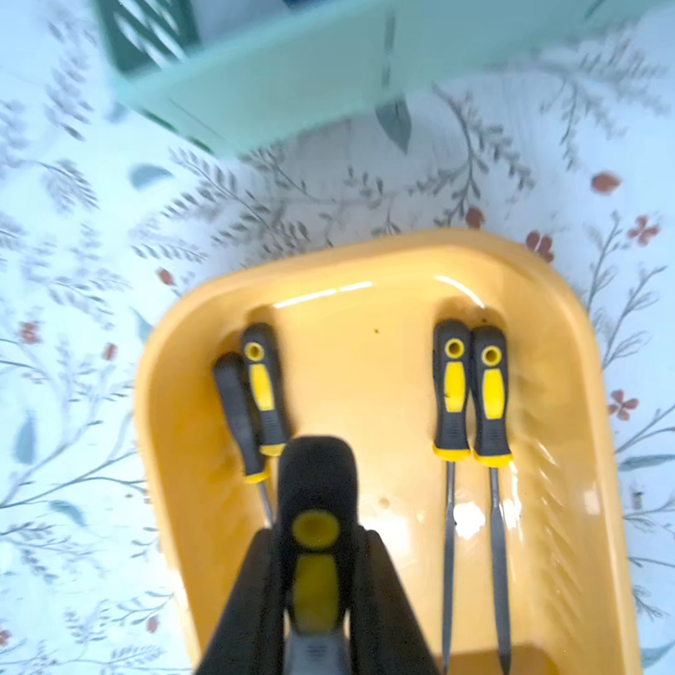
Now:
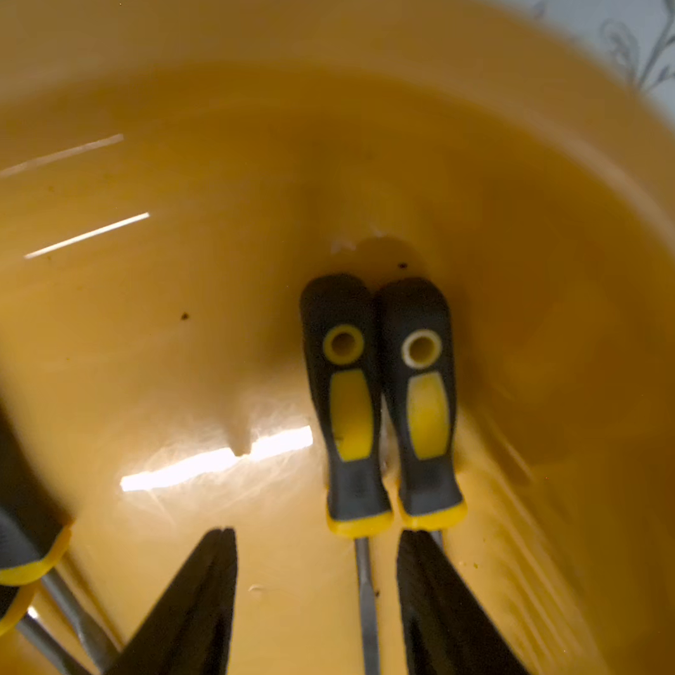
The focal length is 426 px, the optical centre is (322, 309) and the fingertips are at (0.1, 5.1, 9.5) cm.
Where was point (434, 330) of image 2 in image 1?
[497, 347]
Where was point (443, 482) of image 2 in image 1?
[499, 438]
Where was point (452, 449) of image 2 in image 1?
[505, 418]
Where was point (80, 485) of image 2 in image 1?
[308, 409]
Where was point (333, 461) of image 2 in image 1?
[442, 411]
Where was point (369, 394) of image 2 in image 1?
[464, 376]
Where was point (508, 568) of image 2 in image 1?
[533, 504]
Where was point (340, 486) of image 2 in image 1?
[443, 427]
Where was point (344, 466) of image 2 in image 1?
[447, 414]
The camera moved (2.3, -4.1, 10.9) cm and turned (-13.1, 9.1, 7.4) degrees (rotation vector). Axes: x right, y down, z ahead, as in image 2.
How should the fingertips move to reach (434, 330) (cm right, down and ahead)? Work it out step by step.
Match in image 1: (497, 347)
Lens distortion: small
Corrected for the turn = (497, 347) rotated by (13.1, -9.1, -7.4) degrees = (421, 232)
Disparity in y = 232 − 330 = -98 px
Pixels from centre = 232 − 309 = -77 px
Depth = (focal length × move down − pixels from centre × move ahead) ÷ disparity = (426 × (-4.1) − (-77) × 10.9) ÷ (-98) = (-1746.6 − (-839.3)) ÷ (-98) = -907.3 ÷ (-98) = 9.3 cm
Right of the camera = (x − centre x) × depth ÷ focal length = (434 − 322) × 9.3 ÷ 426 = 2.4 cm
Down from the camera = (y − centre y) × depth ÷ focal length = (330 − 309) × 9.3 ÷ 426 = 0.5 cm
Offset = (right, down, depth) − fingertips = (2.4, 0.5, 9.3) − (0.1, 5.1, 9.5) = (2.3, -4.6, -0.2) cm
Would the fingertips close on that exact spot? no
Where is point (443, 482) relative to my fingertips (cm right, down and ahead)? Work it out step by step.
Match in image 1: (499, 438)
Lens distortion: small
Corrected for the turn = (499, 438) rotated by (13.1, -9.1, -7.4) degrees = (427, 316)
Disparity in y = 316 − 482 = -166 px
Pixels from centre = 316 − 309 = 7 px
Depth = (focal length × move down − pixels from centre × move ahead) ÷ disparity = (426 × (-4.1) − 7 × 10.9) ÷ (-166) = (-1746.6 − 76.3) ÷ (-166) = -1822.9 ÷ (-166) = 11.0 cm
Right of the camera ≈ 3.1 cm
Down from the camera ≈ 4.2 cm
Offset = (right, down, depth) − fingertips = (3.1, 4.2, 11.0) − (0.1, 5.1, 9.5) = (3.0, -0.9, 1.5) cm
Would the fingertips close on that exact spot? no
